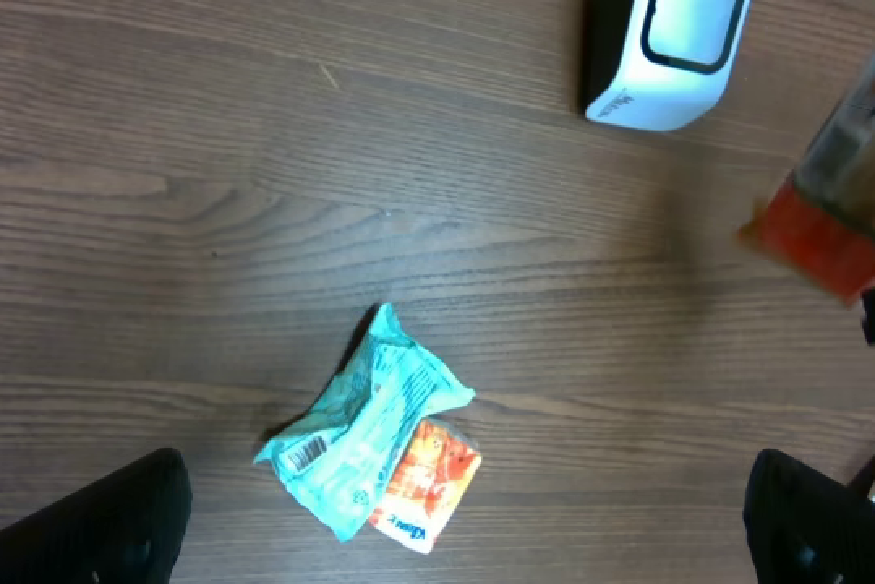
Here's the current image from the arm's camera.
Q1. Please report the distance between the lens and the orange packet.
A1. 34.1 centimeters

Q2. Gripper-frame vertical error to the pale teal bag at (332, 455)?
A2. Down by 15.7 centimeters

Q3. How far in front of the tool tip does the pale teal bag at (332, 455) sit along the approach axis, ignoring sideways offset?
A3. 17.3 centimeters

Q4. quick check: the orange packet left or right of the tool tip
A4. Left

